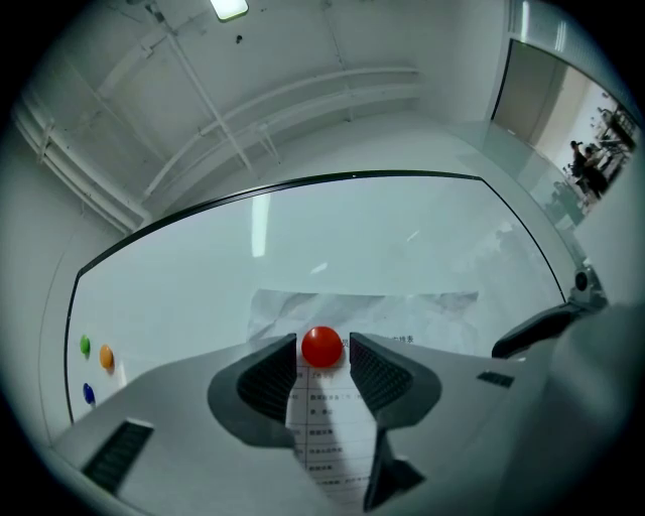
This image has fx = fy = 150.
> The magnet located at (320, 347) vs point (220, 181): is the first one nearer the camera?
yep
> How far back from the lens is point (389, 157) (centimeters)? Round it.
110 cm
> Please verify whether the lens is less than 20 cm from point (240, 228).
yep
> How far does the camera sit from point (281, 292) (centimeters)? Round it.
12 cm
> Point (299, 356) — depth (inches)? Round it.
4 in
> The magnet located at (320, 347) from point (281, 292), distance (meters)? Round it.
0.05 m
